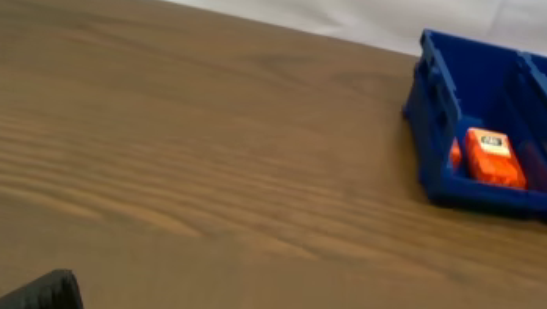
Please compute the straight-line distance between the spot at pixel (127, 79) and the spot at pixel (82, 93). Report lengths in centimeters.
Looks like 4.3 centimeters.
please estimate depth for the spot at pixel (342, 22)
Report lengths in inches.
Roughly 23.1 inches from the viewpoint.
